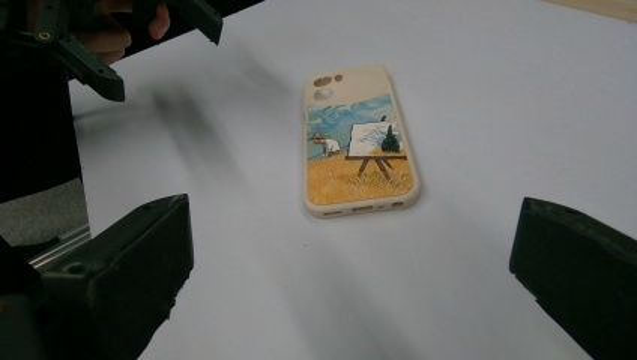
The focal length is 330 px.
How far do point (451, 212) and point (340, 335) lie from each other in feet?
0.336

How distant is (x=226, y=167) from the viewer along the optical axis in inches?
10.99

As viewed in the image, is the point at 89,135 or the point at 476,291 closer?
the point at 476,291

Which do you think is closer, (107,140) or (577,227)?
(577,227)

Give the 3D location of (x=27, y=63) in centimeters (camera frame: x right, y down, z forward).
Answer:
(-18.0, -7.2, 20.2)

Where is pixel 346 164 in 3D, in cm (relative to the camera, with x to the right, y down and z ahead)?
(2.1, -1.1, 23.8)

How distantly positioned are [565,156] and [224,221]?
0.241 m

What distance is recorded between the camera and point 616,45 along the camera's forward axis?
27.3cm

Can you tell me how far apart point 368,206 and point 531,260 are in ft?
0.446

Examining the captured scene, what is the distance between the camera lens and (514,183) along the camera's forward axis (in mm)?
212

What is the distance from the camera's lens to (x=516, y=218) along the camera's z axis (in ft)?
0.646

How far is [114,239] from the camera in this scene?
6.6cm

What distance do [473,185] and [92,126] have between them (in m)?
0.394

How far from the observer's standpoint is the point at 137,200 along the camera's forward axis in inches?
10.85

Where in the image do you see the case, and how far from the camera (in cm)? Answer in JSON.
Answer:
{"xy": [358, 143], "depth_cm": 25.0}

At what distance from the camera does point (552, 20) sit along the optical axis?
0.314 metres

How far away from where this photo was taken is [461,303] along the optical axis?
17.4 cm

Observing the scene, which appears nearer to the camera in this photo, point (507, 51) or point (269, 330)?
point (269, 330)
